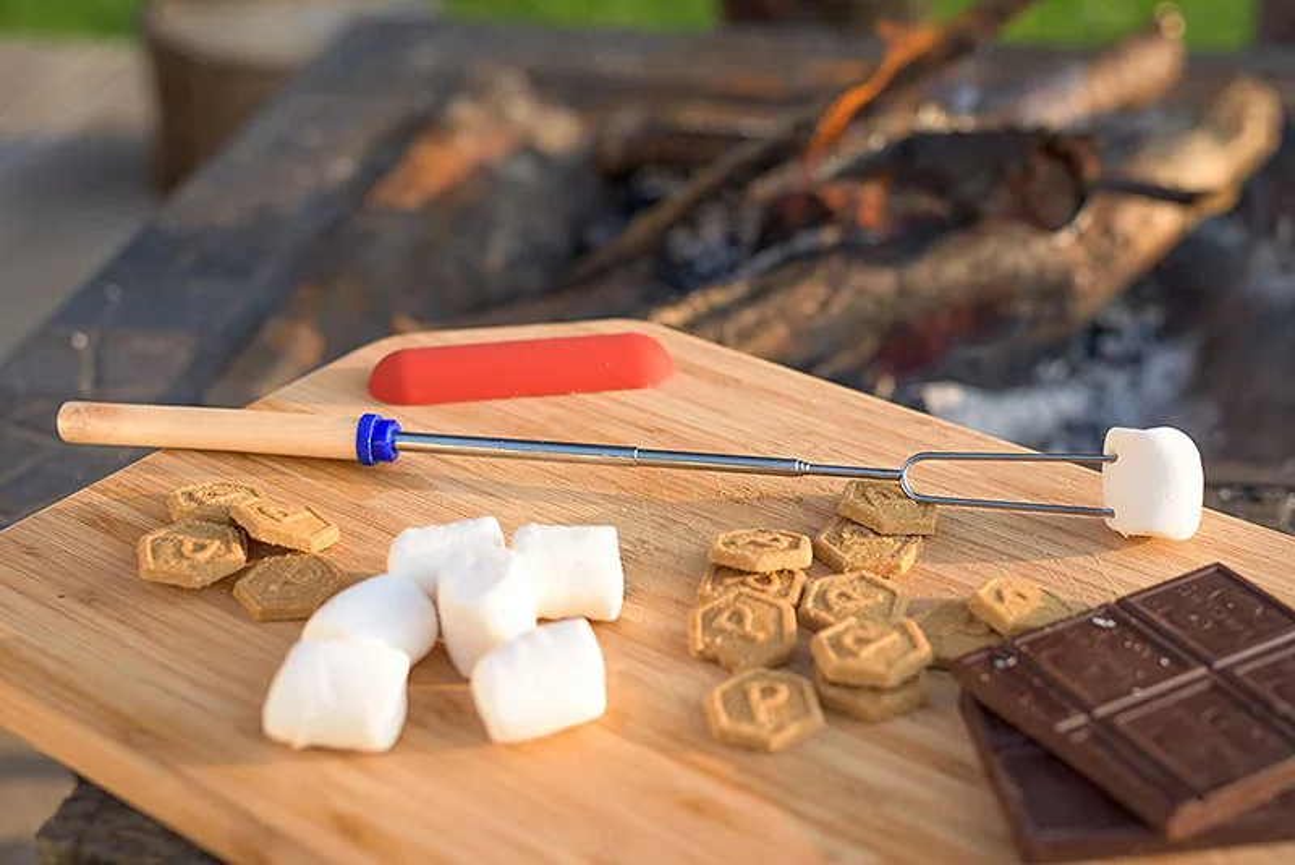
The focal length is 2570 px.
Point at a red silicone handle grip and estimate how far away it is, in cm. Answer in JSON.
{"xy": [518, 368], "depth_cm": 74.8}
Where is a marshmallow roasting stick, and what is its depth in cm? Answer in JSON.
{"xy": [293, 434], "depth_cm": 70.6}
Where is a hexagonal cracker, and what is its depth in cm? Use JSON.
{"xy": [763, 710], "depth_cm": 60.4}
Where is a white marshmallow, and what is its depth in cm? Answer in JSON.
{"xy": [339, 697], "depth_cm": 59.2}
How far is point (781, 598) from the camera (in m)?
0.646
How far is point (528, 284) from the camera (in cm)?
100.2
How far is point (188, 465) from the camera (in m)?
0.712
